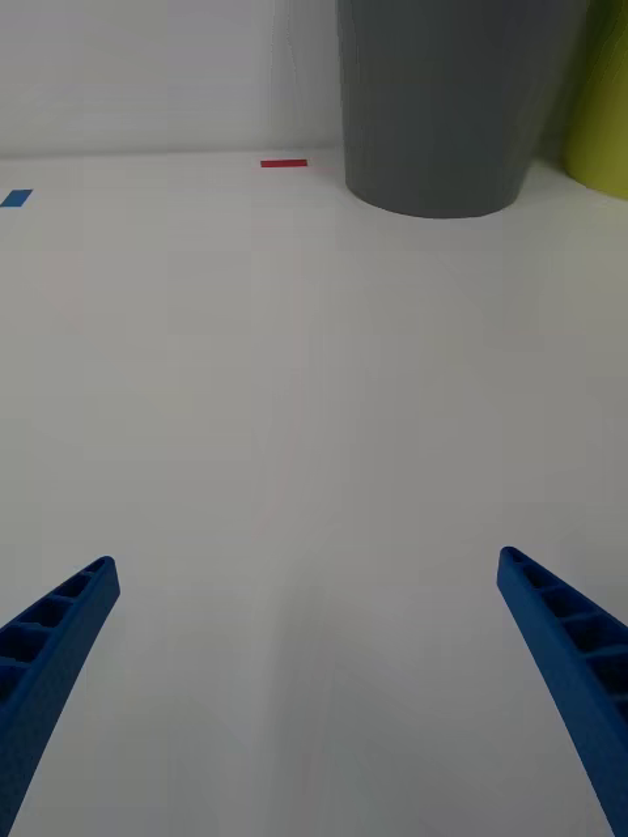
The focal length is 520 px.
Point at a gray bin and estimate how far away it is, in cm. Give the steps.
Location: (428, 109)
Endpoints: (343, 108), (550, 108)
Size in pixels = 550 - 343 = 207 px
Physical size ≈ 15.6 cm
Distance = focal length * physical size / size in pixels = 520 * 15.6 / 207 = 39.2 cm
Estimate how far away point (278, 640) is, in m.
0.180
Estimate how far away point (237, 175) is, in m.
0.483
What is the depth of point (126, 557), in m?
0.203
